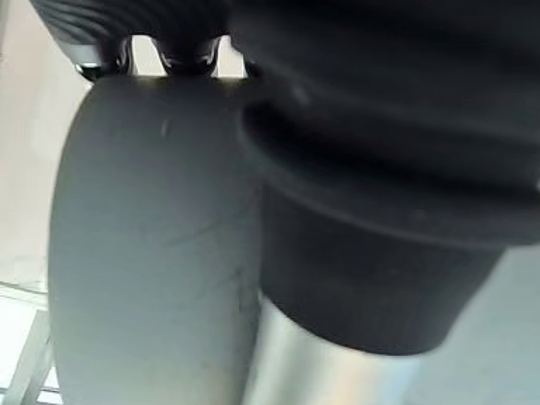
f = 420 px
* **dist the point at column 421, row 132 to the cup located at column 155, row 314 (mm):** 65
* **front-most of the cup located at column 155, row 314, the point at column 421, row 132:** point at column 421, row 132
* **distance camera to the point at column 169, row 116 (mm):** 94
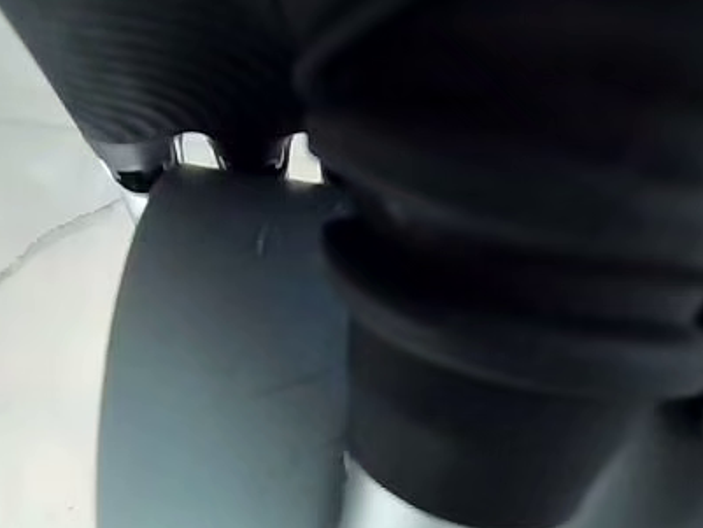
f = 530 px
* **dist the point at column 539, row 527 to the cup located at column 211, row 430 (mm):** 51
* **front-most of the point at column 447, row 483, the point at column 144, row 279:** point at column 447, row 483
* **distance camera to the cup located at column 211, row 430 (mm):** 83
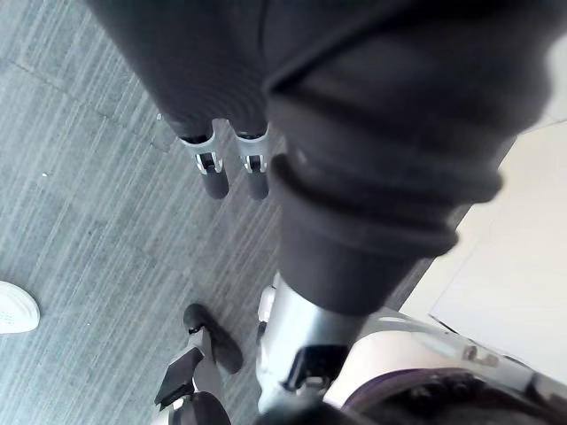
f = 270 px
* **dist the point at column 58, row 239 to the grey floor located at column 88, row 220 (mm):** 75
* **front-most of the grey floor located at column 88, row 220, the point at column 275, row 95:** point at column 275, row 95
* **distance camera to the point at column 78, row 212 (mm):** 552
